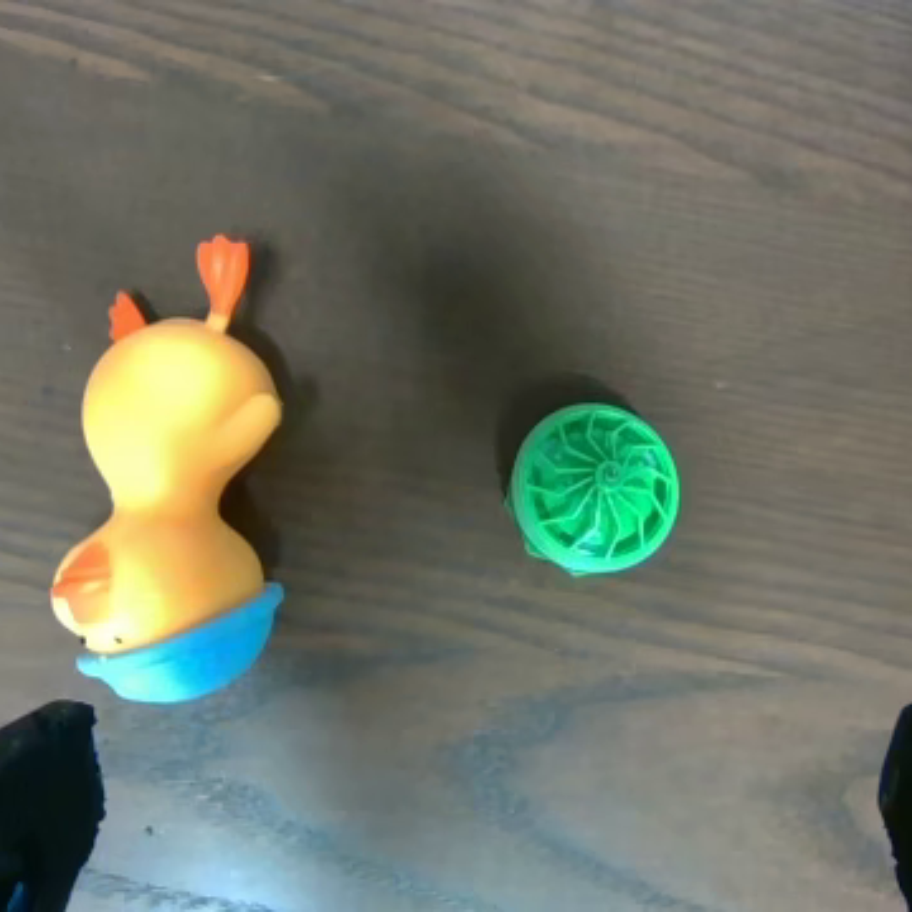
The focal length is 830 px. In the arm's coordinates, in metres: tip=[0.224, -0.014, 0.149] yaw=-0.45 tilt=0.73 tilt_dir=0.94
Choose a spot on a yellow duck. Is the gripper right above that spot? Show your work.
Yellow duck: pixel (165, 599)
Spot straight below the gripper: (392, 700)
Offset right in the picture ≈ -0.060 m
Offset up in the picture ≈ 0.025 m
Picture right, in the arm's axes = (cos(yaw), sin(yaw)) = (cos(-0.45), sin(-0.45)) = (0.900, -0.435)
Picture up, in the arm's axes = (-sin(yaw), cos(yaw)) = (0.435, 0.900)
Move = offset right × picture right + offset up × picture up = -0.060 × (0.900, -0.435) + 0.025 × (0.435, 0.900) = (-0.043, 0.049) m
Target = tip + move = (0.224, -0.014) + (-0.043, 0.049) = (0.181, 0.035) m
Length of the move = √((-0.043)² + 0.049²) = 0.065 m
Lined up (within 0.02 m)? 0.065 ≥ 0.02, so no
